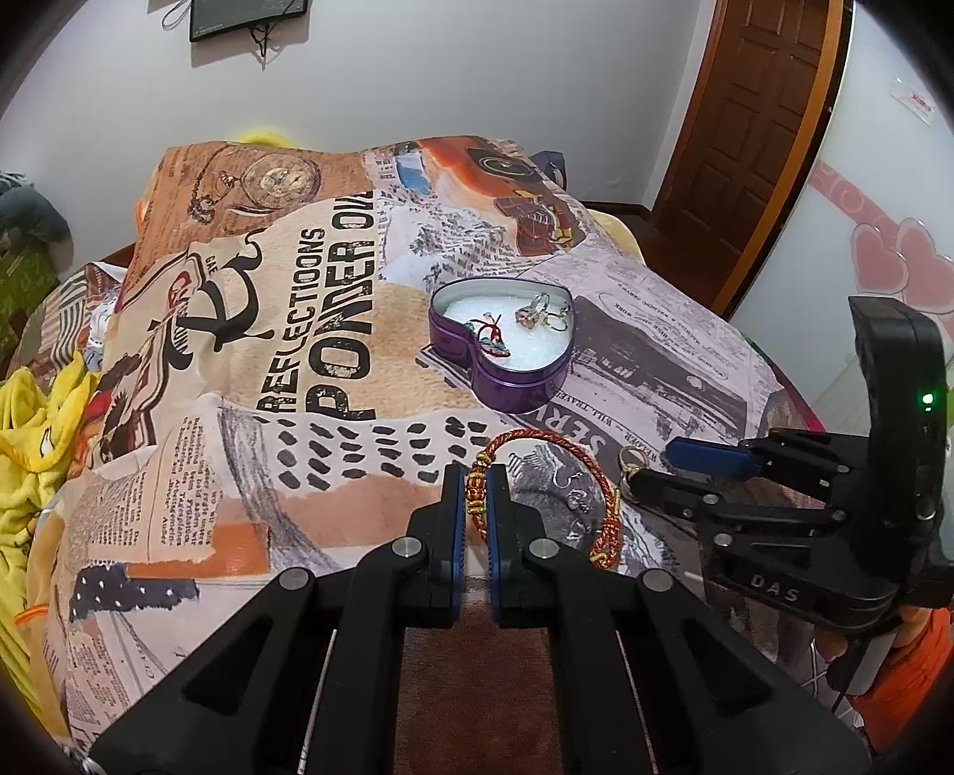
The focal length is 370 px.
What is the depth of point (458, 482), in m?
0.108
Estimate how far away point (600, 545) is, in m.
0.124
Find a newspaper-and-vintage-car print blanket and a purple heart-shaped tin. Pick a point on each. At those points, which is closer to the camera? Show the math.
Newspaper-and-vintage-car print blanket: at (273, 418), depth ≈ 17.0 cm
Purple heart-shaped tin: at (511, 391), depth ≈ 20.9 cm
Comparison: 17.0 < 20.9
Closer to the camera: newspaper-and-vintage-car print blanket
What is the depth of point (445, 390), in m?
0.226
